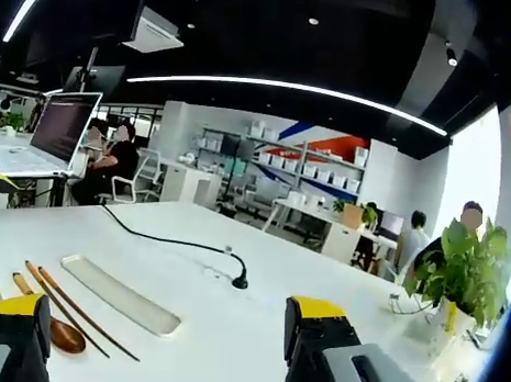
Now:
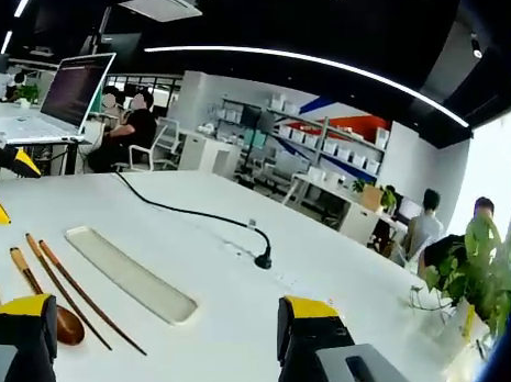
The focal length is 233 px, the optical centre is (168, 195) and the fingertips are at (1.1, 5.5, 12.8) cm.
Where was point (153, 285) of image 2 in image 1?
[141, 305]
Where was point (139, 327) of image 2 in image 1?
[130, 339]
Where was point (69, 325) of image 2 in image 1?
[72, 337]
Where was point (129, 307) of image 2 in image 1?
[121, 323]
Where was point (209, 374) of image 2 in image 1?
[195, 378]
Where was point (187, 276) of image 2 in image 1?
[171, 295]
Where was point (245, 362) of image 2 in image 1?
[227, 368]
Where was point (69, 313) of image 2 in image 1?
[70, 327]
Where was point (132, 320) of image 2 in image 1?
[124, 334]
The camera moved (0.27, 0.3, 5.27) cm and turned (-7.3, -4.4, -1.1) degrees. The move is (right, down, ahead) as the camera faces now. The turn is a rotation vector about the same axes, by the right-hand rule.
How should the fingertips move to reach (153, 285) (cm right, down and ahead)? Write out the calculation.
Same point in image 1: (141, 305)
Lens distortion: too large to triangulate
Depth by eye ≈ 30.9 cm
Right of the camera ≈ -2.1 cm
Down from the camera ≈ 12.7 cm
From the fingertips = (right, down, depth) - fingertips = (-2.1, 12.7, 30.9) - (1.1, 5.5, 12.8) = (-3.2, 7.2, 18.1) cm
Between the fingers? no
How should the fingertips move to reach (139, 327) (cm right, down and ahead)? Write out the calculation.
Same point in image 1: (130, 339)
Lens distortion: too large to triangulate
Depth by eye ≈ 23.4 cm
Right of the camera ≈ -3.3 cm
Down from the camera ≈ 15.1 cm
From the fingertips = (right, down, depth) - fingertips = (-3.3, 15.1, 23.4) - (1.1, 5.5, 12.8) = (-4.4, 9.6, 10.6) cm
Between the fingers? no
